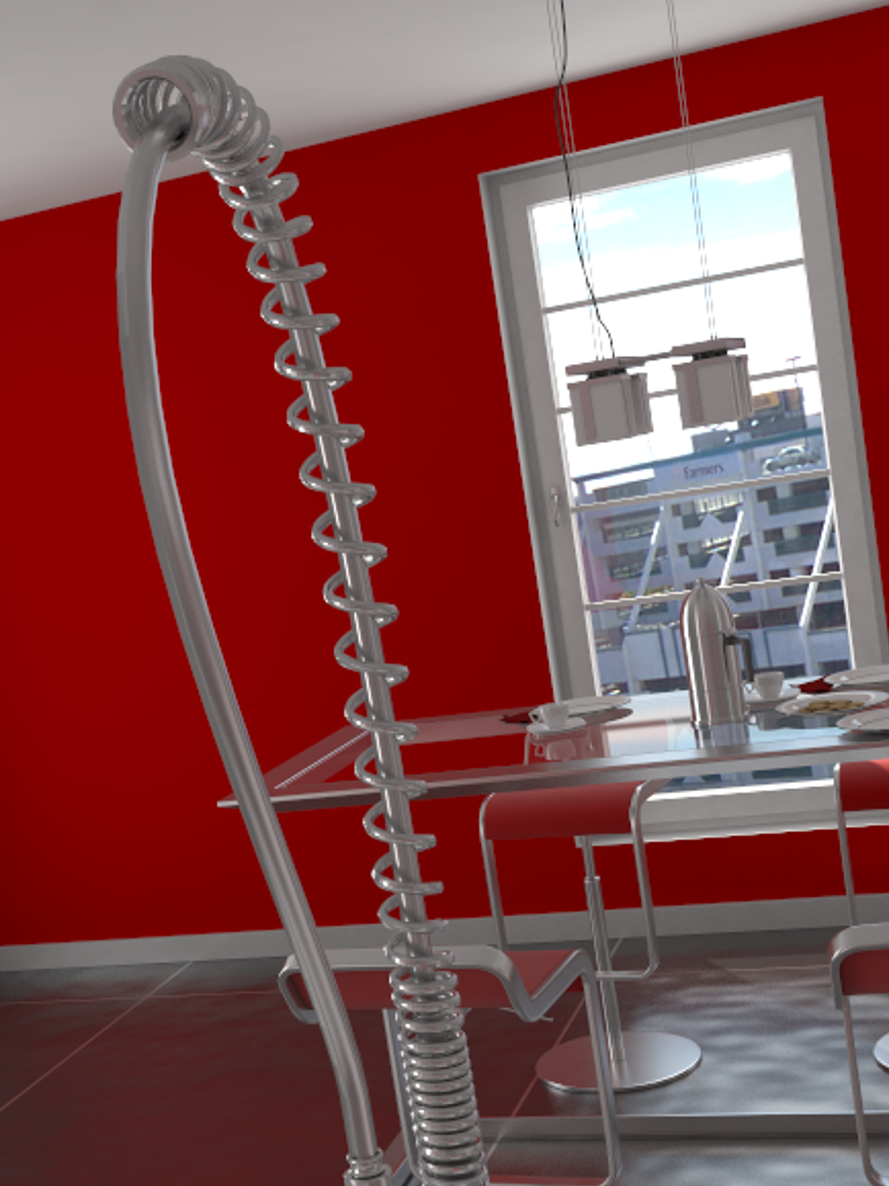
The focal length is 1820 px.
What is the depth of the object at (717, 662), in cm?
356.2
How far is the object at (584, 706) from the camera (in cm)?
396.4
